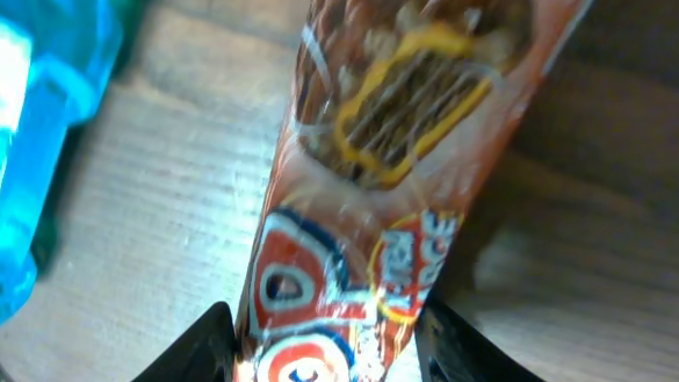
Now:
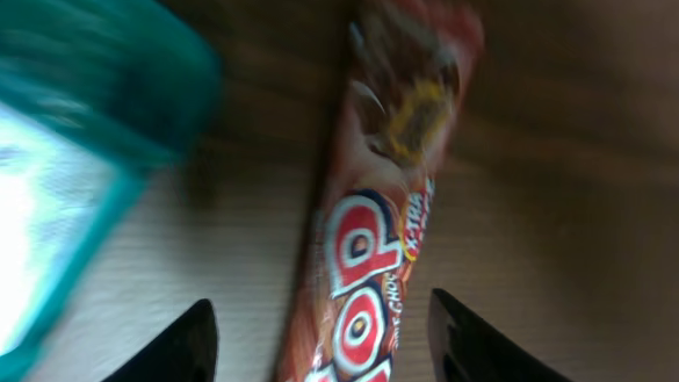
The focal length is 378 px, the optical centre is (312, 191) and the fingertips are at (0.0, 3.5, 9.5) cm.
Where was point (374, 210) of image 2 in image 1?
[308, 243]
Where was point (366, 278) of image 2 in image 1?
[306, 326]
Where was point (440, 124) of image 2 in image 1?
[464, 109]
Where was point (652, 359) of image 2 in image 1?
out of view
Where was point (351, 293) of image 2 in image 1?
[277, 340]
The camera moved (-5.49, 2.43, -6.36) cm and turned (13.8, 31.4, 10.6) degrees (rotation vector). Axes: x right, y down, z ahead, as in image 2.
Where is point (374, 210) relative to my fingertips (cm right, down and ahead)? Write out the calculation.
Same point in image 1: (308, 243)
Lens distortion: small
Corrected for the turn = (308, 243) rotated by (-13.8, -31.4, -10.6) degrees = (90, 384)
Disparity in x = 90 - 374 = -284 px
Pixels from centre = 90 - 312 = -222 px
Depth = (focal length * move right - pixels from centre * move ahead) / disparity = (378 * (-5.49) - (-222) * (-6.36)) / (-284) = (-2075.22 - 1411.92) / (-284) = -3487.14 / (-284) = 12.3 cm
Right of the camera = (x - centre x) * depth / focal length = (374 - 312) * 12.3 / 378 = 2.0 cm
Down from the camera = (y - centre y) * depth / focal length = (210 - 191) * 12.3 / 378 = 0.6 cm
From the fingertips = (right, down, depth) - fingertips = (2.0, 0.6, 12.3) - (0.0, 3.5, 9.5) = (2.0, -2.9, 2.8) cm
Between the fingers? no
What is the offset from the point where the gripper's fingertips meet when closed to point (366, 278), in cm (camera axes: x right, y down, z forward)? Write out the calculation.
Same point in image 1: (306, 326)
Lens distortion: small
Corrected for the turn = (306, 326) rotated by (-13.8, -31.4, -10.6) degrees = (102, 500)
Disparity in x = 102 - 366 = -264 px
Pixels from centre = 102 - 312 = -210 px
Depth = (focal length * move right - pixels from centre * move ahead) / disparity = (378 * (-5.49) - (-210) * (-6.36)) / (-264) = (-2075.22 - 1335.6) / (-264) = -3410.82 / (-264) = 12.9 cm
Right of the camera = (x - centre x) * depth / focal length = (366 - 312) * 12.9 / 378 = 1.8 cm
Down from the camera = (y - centre y) * depth / focal length = (278 - 191) * 12.9 / 378 = 3.0 cm
From the fingertips = (right, down, depth) - fingertips = (1.8, 3.0, 12.9) - (0.0, 3.5, 9.5) = (1.8, -0.5, 3.4) cm
Between the fingers? no
